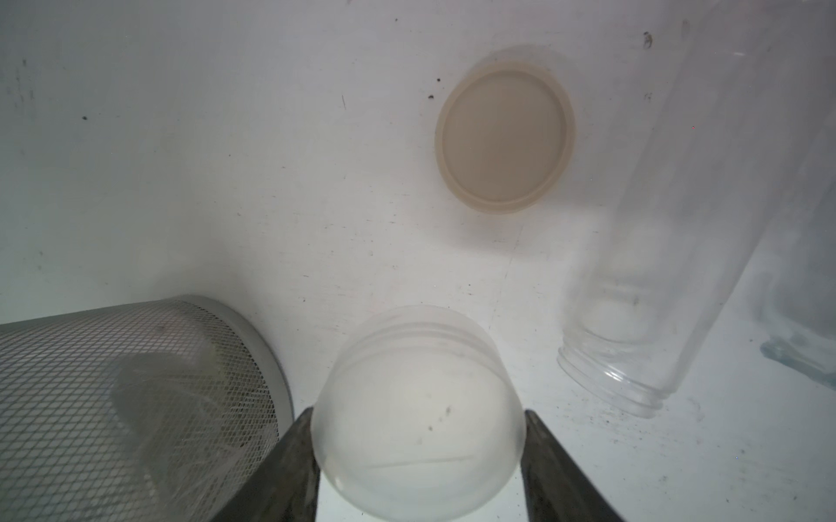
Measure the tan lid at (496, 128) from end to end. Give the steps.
Actual span ≈ 8.2 cm
Opposite edges: (456, 86), (550, 185)
Apparent span = sqrt((550 - 456)^2 + (185 - 86)^2) = 137 px
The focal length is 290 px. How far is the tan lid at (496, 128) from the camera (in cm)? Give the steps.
Distance = focal length * actual span / apparent span = 290 * 8.2 / 137 = 17.4 cm
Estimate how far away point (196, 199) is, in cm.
24.7
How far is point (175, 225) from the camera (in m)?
0.255
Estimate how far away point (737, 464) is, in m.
0.175
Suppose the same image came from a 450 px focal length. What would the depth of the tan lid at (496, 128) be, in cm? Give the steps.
Distance = focal length * actual span / apparent span = 450 * 8.2 / 137 = 26.9 cm
